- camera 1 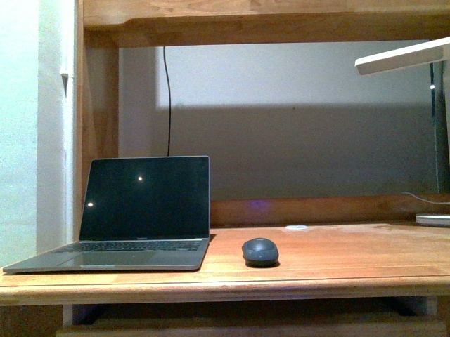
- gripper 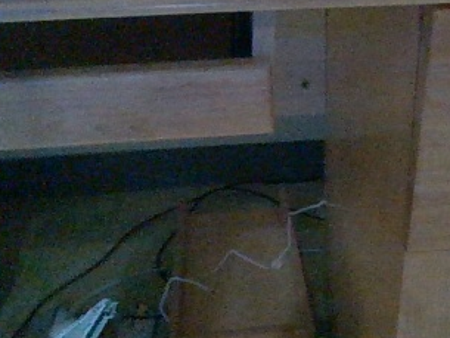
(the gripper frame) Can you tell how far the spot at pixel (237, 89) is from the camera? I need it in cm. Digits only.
38.7
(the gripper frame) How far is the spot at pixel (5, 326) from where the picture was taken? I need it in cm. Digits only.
128.5
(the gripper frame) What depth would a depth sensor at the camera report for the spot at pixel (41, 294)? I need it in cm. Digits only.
137.1
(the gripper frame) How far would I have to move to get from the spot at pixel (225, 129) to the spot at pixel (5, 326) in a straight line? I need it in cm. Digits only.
105.7
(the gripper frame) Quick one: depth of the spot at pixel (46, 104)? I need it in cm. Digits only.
39.1
